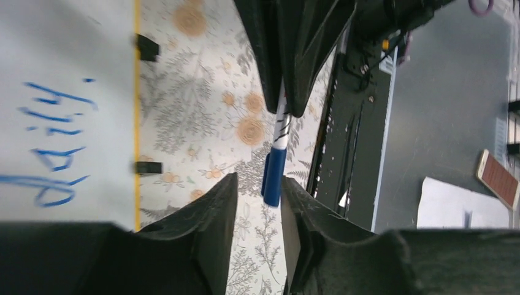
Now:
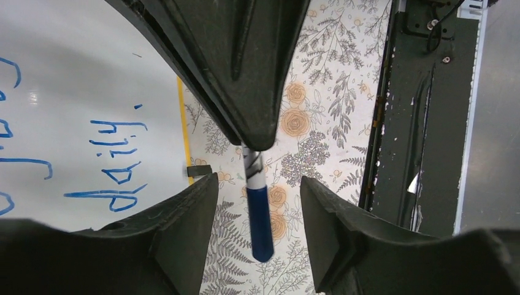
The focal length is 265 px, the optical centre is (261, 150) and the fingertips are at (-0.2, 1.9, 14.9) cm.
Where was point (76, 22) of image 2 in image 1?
out of view
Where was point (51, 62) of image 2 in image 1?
out of view
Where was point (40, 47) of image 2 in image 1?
out of view
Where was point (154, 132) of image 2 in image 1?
[103, 115]
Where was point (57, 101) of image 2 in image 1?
out of view
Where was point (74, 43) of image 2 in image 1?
out of view
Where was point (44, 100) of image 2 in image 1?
out of view
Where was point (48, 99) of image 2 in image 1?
out of view
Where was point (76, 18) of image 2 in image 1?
out of view
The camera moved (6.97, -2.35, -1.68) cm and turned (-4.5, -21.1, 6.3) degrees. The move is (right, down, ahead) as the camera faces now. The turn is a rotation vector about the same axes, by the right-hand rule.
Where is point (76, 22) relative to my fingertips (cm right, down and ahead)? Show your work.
Same point in image 1: out of view, so can't triangulate
Estimated depth: about 26.2 cm
Right of the camera: about -18.6 cm
Down from the camera: about -12.8 cm
Offset = (right, down, depth) - fingertips = (-18.6, -12.8, 26.2) - (-0.2, 1.9, 14.9) = (-18.4, -14.7, 11.3) cm
Would closing now pinch that exact spot? no
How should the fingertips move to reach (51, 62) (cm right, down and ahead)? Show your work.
Same point in image 1: out of view, so can't triangulate
Estimated depth: about 24.0 cm
Right of the camera: about -19.3 cm
Down from the camera: about -8.0 cm
Offset = (right, down, depth) - fingertips = (-19.3, -8.0, 24.0) - (-0.2, 1.9, 14.9) = (-19.1, -9.9, 9.1) cm
Would closing now pinch that exact spot? no
